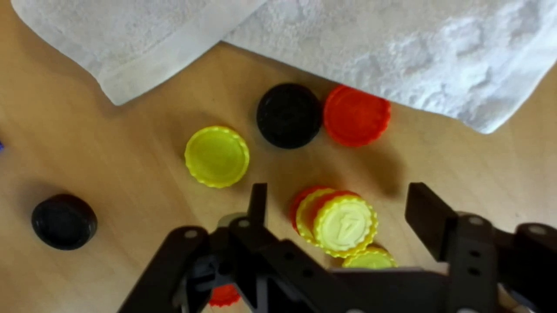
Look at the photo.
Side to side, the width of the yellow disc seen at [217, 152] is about 3 centimeters.
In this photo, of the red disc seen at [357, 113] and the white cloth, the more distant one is the red disc.
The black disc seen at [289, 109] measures 3 centimeters across.
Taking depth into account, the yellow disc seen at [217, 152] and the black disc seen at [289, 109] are 4 centimeters apart.
